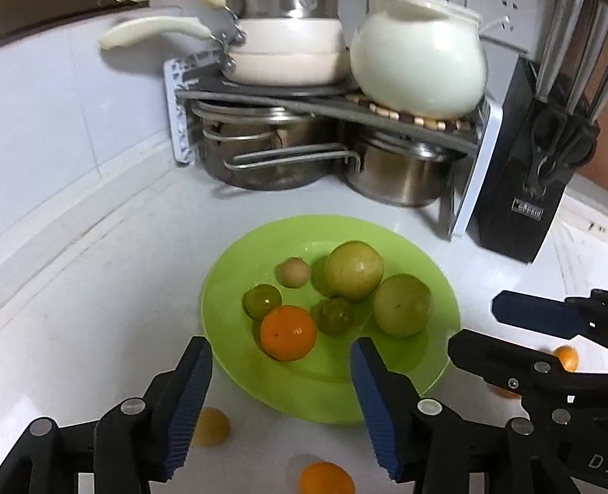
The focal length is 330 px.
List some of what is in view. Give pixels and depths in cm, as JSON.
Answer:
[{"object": "lime green plate", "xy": [436, 275], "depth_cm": 30.0}, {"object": "black knife block", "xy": [514, 231], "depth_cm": 33.8}, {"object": "pot rack", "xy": [328, 100], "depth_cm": 34.2}, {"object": "small tan fruit", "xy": [293, 272], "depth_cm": 28.9}]

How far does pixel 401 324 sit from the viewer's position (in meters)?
0.240

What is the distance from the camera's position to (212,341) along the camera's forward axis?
0.230 m

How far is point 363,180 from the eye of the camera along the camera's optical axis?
0.416 meters

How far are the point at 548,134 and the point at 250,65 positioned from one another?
0.336 meters

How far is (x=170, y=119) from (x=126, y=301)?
26.4 centimetres

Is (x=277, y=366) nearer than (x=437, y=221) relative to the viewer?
Yes

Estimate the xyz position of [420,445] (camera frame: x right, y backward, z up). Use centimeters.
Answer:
(2.9, -6.6, -4.8)

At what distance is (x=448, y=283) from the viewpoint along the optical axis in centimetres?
29.1

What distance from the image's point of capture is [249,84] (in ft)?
1.194

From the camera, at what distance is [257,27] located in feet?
1.044

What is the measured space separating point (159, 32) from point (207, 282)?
11.37 inches

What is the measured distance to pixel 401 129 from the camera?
0.310 meters

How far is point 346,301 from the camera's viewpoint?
0.263 meters

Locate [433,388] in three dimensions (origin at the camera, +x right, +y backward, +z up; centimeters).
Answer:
(10.4, -23.0, -11.0)

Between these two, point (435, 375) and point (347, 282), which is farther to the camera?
point (347, 282)

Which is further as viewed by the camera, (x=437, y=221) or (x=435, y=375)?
(x=437, y=221)

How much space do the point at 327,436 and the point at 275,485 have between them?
0.050 meters
